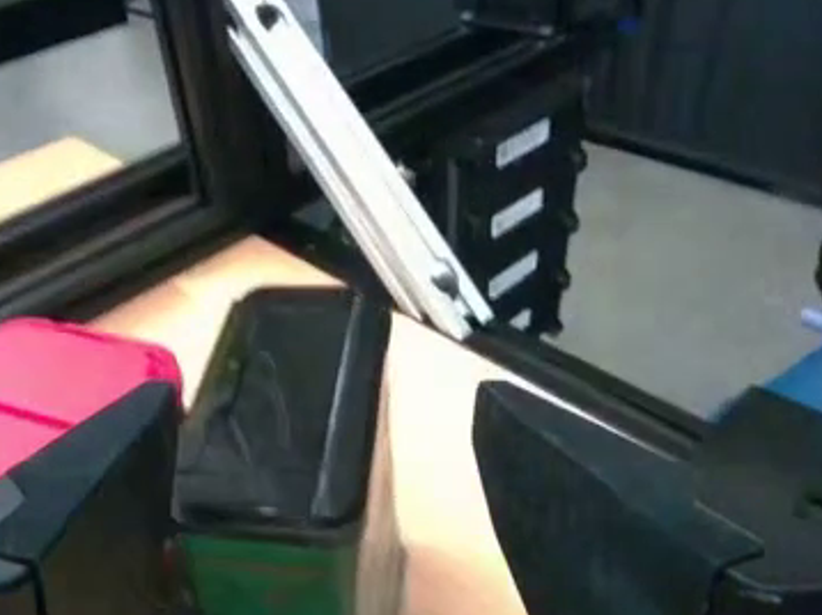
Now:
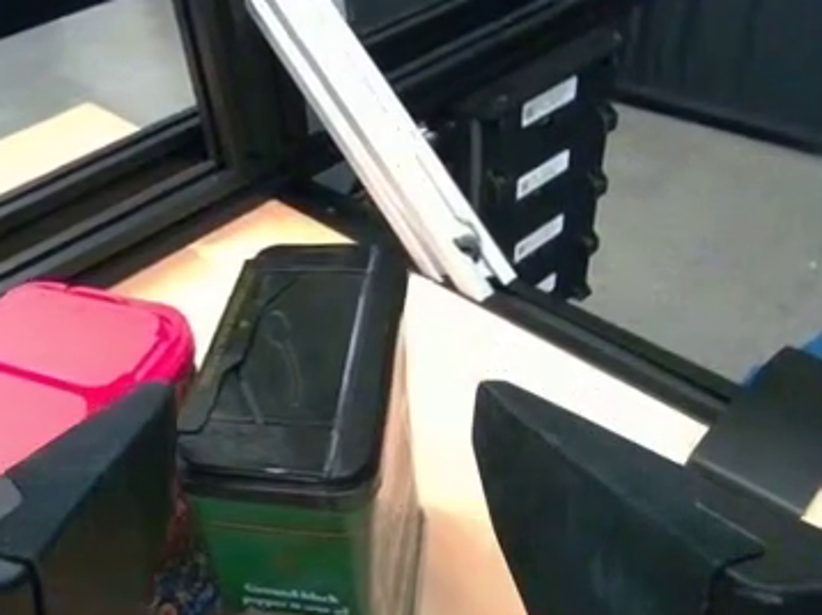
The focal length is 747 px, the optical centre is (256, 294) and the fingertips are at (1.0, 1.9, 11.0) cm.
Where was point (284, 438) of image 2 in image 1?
[273, 479]
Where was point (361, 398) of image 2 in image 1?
[348, 438]
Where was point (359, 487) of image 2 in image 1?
[345, 528]
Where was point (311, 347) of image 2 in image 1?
[297, 389]
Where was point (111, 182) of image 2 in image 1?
[95, 216]
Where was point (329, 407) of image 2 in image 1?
[316, 448]
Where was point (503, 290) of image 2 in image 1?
[482, 329]
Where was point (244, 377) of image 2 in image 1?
[233, 418]
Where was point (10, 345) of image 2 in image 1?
out of view
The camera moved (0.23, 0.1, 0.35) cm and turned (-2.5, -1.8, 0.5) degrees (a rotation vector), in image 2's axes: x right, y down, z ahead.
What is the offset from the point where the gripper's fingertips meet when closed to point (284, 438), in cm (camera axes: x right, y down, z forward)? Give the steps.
Match in image 1: (273, 479)
Lens distortion: small
With the camera's turn undone = (273, 479) rotated by (2.5, 1.8, -0.5) degrees = (298, 445)
Parallax in x = 298 − 284 = 14 px
Pixels from centre = 298 − 256 = 42 px
Depth = (focal length × move right − pixels from centre × move ahead) ÷ parallax = (747 × 0.23 − 42 × 0.35) ÷ 14 = (171.81 − 14.7) ÷ 14 = 157.11 ÷ 14 = 11.2 cm
Right of the camera = (x − centre x) × depth ÷ focal length = (284 − 256) × 11.2 ÷ 747 = 0.4 cm
Down from the camera = (y − centre y) × depth ÷ focal length = (438 − 294) × 11.2 ÷ 747 = 2.2 cm
From the fingertips = (right, down, depth) − fingertips = (0.4, 2.2, 11.2) − (1.0, 1.9, 11.0) = (-0.6, 0.3, 0.2) cm
Between the fingers? yes
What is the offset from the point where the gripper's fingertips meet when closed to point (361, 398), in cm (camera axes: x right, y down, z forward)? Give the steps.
Match in image 1: (348, 438)
Lens distortion: small
With the camera's turn undone = (348, 438) rotated by (2.5, 1.8, -0.5) degrees = (372, 404)
Parallax in x = 372 − 361 = 11 px
Pixels from centre = 372 − 256 = 116 px
Depth = (focal length × move right − pixels from centre × move ahead) ÷ parallax = (747 × 0.23 − 116 × 0.35) ÷ 11 = (171.81 − 40.6) ÷ 11 = 131.21 ÷ 11 = 11.9 cm
Right of the camera = (x − centre x) × depth ÷ focal length = (361 − 256) × 11.9 ÷ 747 = 1.7 cm
Down from the camera = (y − centre y) × depth ÷ focal length = (398 − 294) × 11.9 ÷ 747 = 1.7 cm
From the fingertips = (right, down, depth) − fingertips = (1.7, 1.7, 11.9) − (1.0, 1.9, 11.0) = (0.7, -0.2, 0.9) cm
Between the fingers? maybe
